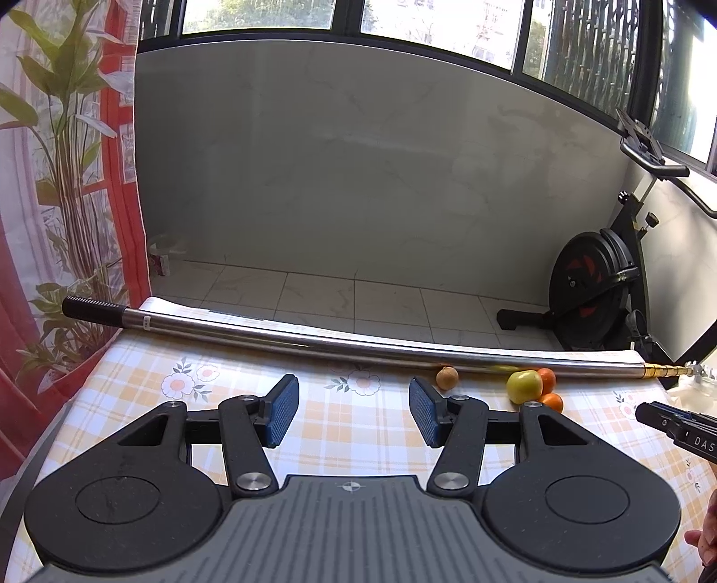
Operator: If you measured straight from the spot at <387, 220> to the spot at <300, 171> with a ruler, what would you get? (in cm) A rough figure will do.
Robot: 40
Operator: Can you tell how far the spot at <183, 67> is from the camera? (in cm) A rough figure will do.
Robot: 94
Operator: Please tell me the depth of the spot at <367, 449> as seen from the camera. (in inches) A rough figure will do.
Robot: 12
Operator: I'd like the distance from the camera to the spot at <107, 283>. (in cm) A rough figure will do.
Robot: 63
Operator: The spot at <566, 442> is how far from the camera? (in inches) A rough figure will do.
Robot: 3
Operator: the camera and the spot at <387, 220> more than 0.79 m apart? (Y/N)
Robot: Y.
